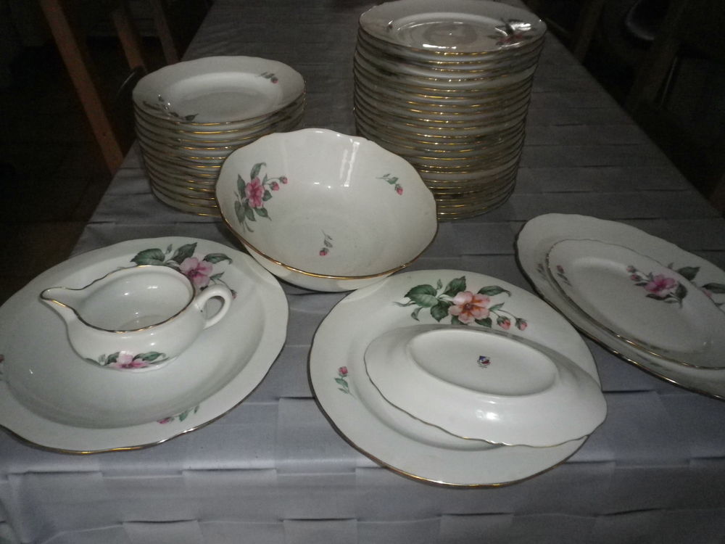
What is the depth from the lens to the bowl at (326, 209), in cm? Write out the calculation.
Opposite edges: (218, 208), (436, 208)
Physical size across the view ≈ 26.7 cm
Size in the image = 436 - 218 = 218 px
Focal length ≈ 590 px
Depth = focal length · physical size / size in the image = 590 · 26.7 / 218 = 72.3 cm
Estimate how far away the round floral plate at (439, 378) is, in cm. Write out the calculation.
Opposite edges: (309, 378), (600, 378)
Physical size across the view ≈ 31.6 cm
Size in the image = 600 - 309 = 291 px
Depth = focal length · physical size / size in the image = 590 · 31.6 / 291 = 64.1 cm
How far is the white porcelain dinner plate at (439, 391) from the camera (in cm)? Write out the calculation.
Opposite edges: (308, 377), (600, 379)
Physical size across the view ≈ 31.7 cm
Size in the image = √((600 - 308)² + (379 - 377)²) = 292 px
Depth = focal length · physical size / size in the image = 590 · 31.7 / 292 = 64.1 cm
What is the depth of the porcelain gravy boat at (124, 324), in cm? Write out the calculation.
Opposite edges: (67, 336), (232, 292)
Physical size across the view ≈ 18.5 cm
Size in the image = √((232 - 67)² + (336 - 292)²) = 171 px
Depth = focal length · physical size / size in the image = 590 · 18.5 / 171 = 63.8 cm
